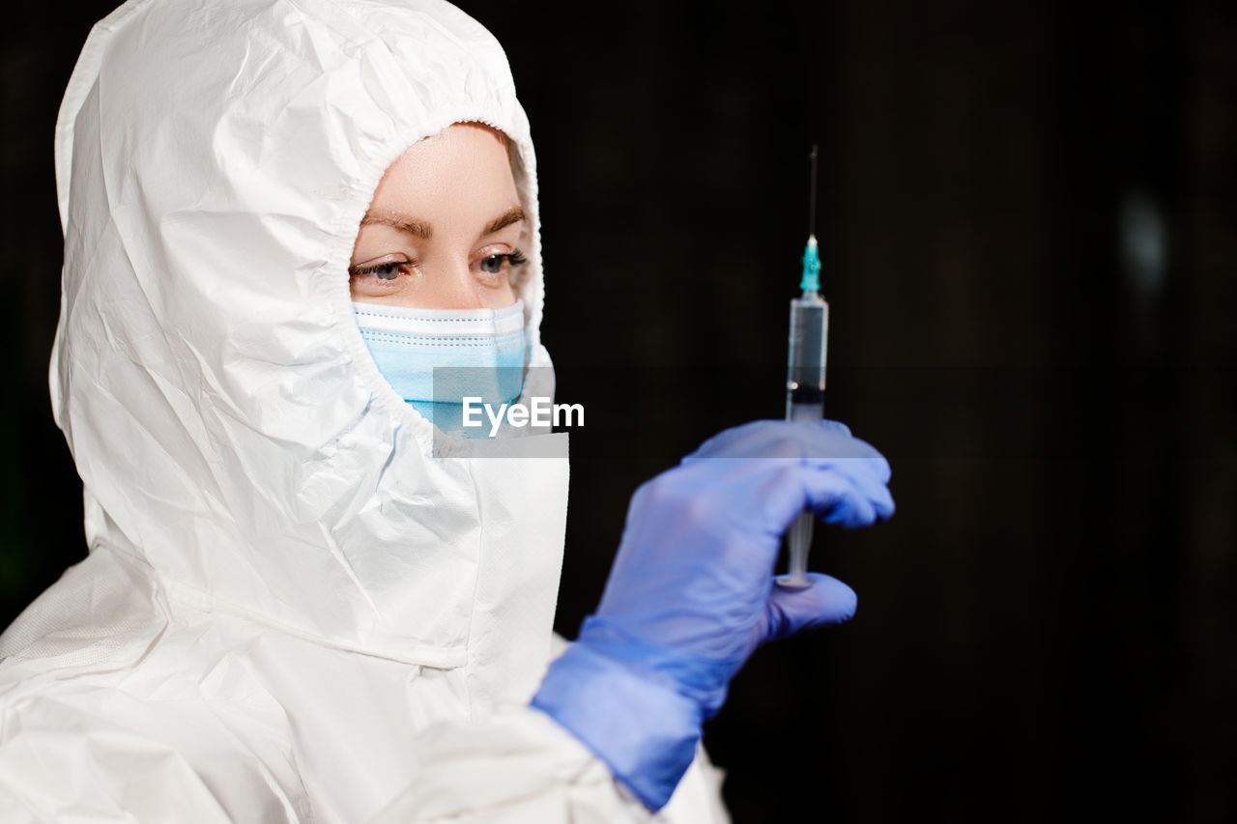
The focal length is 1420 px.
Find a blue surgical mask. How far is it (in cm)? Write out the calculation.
Location: (448, 352)
Edge pixels: (361, 337), (522, 371)
Apparent size = sqrt((522 - 361)**2 + (371 - 337)**2) = 165 px
True size ~ 8.1 cm
Depth = focal length * true size / apparent size = 1420 * 8.1 / 165 = 69.7 cm
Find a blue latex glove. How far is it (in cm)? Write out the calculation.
Location: (707, 591)
Edge pixels: (592, 748), (830, 421)
Apparent size = sqrt((830 - 592)**2 + (748 - 421)**2) = 404 px
True size ~ 16.3 cm
Depth = focal length * true size / apparent size = 1420 * 16.3 / 404 = 57.3 cm
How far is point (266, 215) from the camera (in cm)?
64.6
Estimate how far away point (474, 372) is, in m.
0.711
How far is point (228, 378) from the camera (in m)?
0.645
